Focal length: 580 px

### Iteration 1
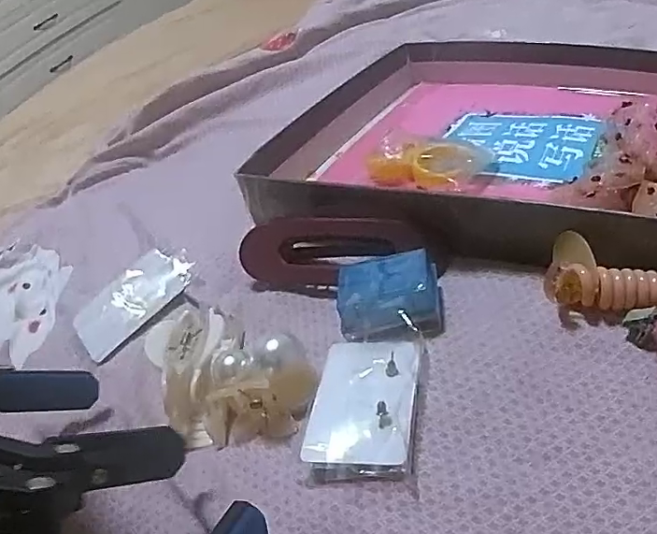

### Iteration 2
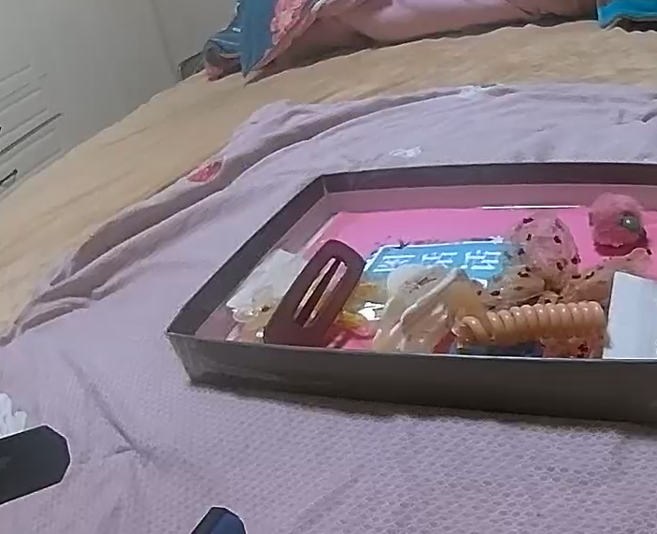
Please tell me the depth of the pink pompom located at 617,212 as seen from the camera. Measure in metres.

0.337 meters

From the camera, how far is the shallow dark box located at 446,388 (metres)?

0.267 meters

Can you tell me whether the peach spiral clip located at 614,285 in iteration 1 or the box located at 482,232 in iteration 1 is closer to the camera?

the peach spiral clip

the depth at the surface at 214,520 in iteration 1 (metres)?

0.205 meters

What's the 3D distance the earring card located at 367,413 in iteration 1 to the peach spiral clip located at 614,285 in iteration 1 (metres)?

0.112 meters

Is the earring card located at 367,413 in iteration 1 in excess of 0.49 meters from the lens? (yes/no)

no

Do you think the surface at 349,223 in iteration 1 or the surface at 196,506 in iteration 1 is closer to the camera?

the surface at 196,506 in iteration 1

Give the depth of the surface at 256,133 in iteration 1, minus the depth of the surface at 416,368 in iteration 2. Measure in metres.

0.202 meters

